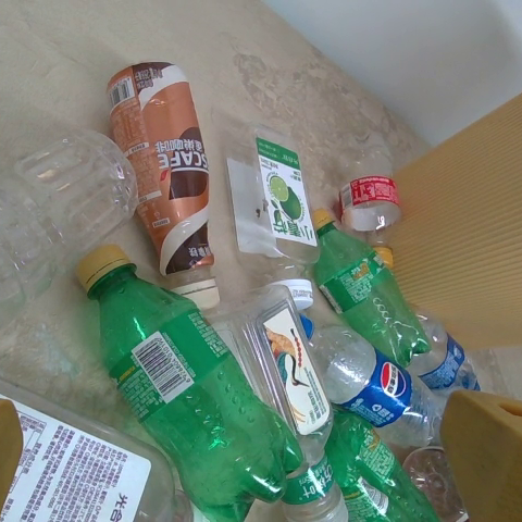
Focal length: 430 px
Robot, is the green bottle seen at (189,397) under 8.5 centimetres from your finger tips?
A. Yes B. No
-> B
